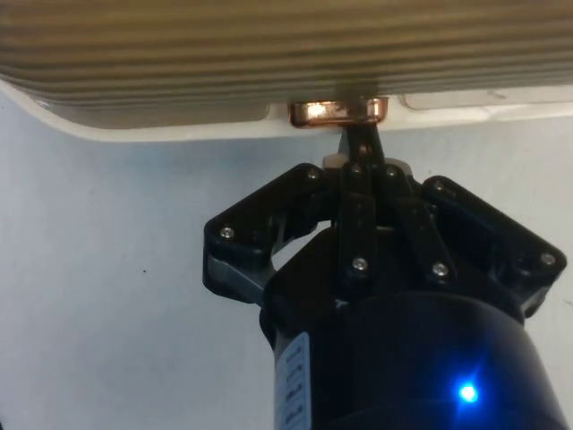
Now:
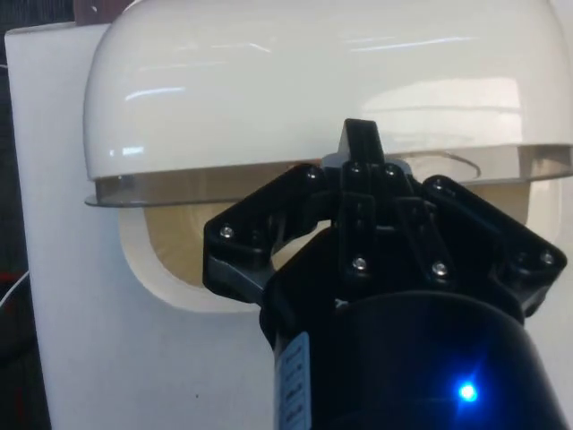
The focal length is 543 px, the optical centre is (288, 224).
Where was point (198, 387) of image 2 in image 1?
[142, 262]
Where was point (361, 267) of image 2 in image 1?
moved
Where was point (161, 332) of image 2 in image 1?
[85, 192]
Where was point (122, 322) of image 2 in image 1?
[29, 179]
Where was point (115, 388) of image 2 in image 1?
[33, 264]
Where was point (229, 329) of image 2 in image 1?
[178, 186]
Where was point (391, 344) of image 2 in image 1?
on the gripper
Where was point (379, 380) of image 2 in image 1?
on the gripper
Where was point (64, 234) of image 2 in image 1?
out of view
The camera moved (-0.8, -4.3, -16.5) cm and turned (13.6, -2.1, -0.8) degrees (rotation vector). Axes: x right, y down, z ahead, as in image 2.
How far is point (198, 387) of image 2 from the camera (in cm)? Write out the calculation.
In image 1: (142, 262)
Lens distortion: small
Corrected for the turn = (142, 262) rotated by (-13.6, 2.1, 0.8) degrees = (156, 393)
Parallax in x = 156 - 198 = -42 px
Pixels from centre = 156 - 288 = -132 px
Depth = (focal length * move right - pixels from centre * move ahead) / parallax = (543 * (-0.8) - (-132) * (-16.5)) / (-42) = (-434.4 - 2178) / (-42) = -2612.4 / (-42) = 62.2 cm
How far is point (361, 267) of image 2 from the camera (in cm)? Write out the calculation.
In image 1: it moved, so can't triangulate
Depth ≈ 13.5 cm
